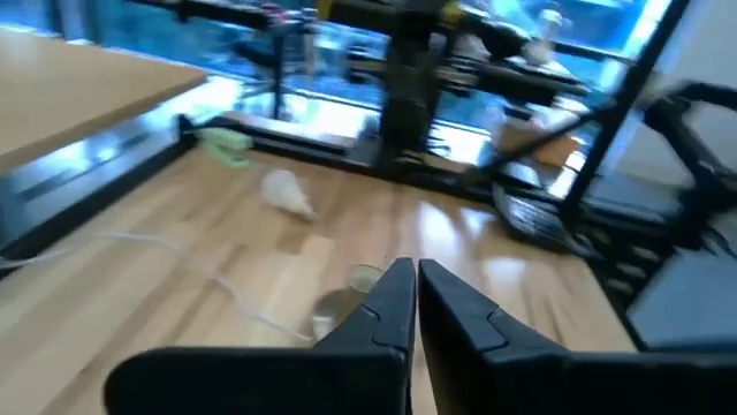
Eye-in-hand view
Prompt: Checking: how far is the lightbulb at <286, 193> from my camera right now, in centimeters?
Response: ~57 centimeters

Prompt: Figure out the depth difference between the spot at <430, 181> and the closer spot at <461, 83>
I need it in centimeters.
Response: ~24 centimeters

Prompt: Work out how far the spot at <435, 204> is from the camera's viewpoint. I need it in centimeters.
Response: ~69 centimeters

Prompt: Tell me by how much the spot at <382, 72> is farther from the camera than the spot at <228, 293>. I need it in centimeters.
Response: ~8 centimeters

